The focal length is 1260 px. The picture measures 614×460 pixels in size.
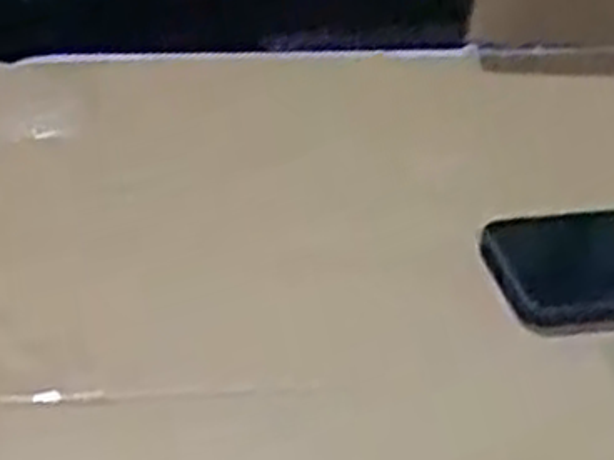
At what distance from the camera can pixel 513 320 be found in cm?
75.5

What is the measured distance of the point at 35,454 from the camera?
2.055 feet

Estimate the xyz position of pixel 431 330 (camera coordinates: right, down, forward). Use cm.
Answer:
(7.0, 5.8, 73.9)

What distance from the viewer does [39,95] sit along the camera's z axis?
86.3cm

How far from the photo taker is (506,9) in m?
1.030

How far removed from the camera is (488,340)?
2.432 feet

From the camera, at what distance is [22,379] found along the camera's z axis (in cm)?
65.6

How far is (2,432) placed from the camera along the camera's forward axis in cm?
63.1

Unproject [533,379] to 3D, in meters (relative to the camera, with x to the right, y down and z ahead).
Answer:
(0.124, 0.083, 0.726)

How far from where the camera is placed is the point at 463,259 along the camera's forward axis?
774 mm

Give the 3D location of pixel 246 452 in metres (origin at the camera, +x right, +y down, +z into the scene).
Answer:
(-0.033, 0.116, 0.663)

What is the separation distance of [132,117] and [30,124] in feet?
0.229

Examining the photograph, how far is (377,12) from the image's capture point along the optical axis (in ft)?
5.932
